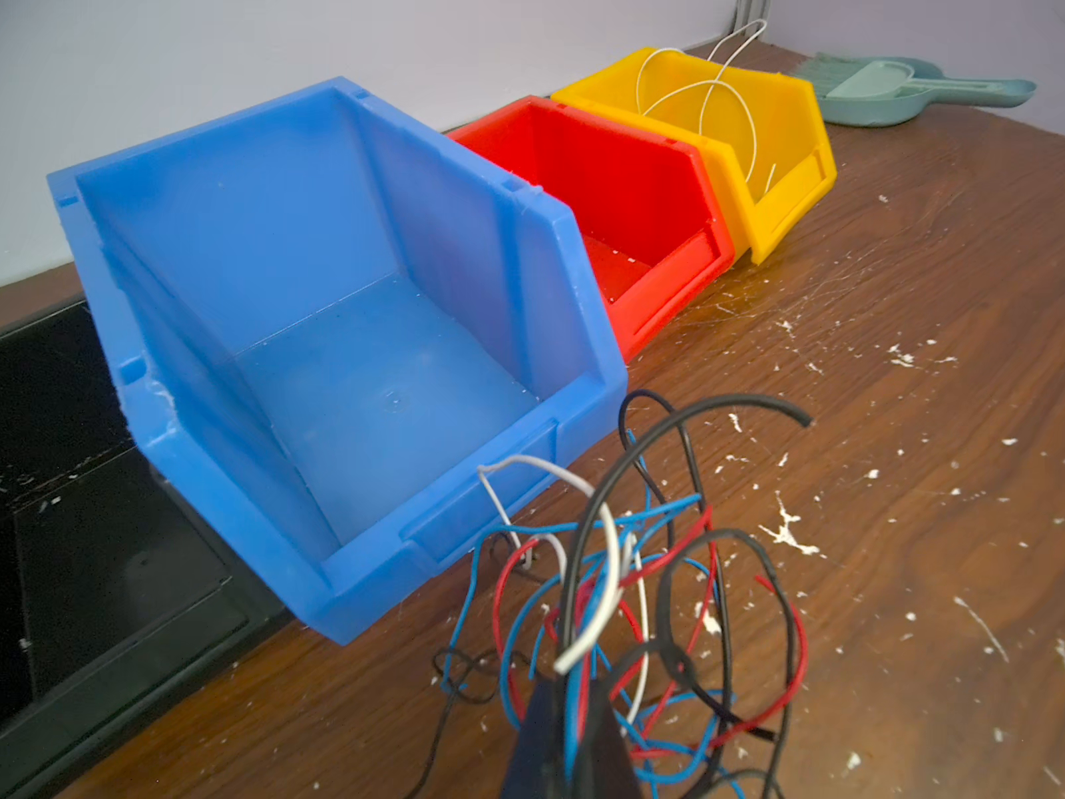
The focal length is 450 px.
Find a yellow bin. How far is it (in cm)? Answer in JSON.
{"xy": [765, 204], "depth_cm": 29.3}
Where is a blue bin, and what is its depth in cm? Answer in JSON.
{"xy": [344, 292], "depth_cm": 32.4}
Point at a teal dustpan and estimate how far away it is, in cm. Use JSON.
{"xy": [872, 92], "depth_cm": 44.6}
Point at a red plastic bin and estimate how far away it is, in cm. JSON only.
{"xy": [632, 184], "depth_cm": 30.7}
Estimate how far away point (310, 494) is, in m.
0.233
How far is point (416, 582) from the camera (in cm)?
18.4
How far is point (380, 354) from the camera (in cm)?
29.2
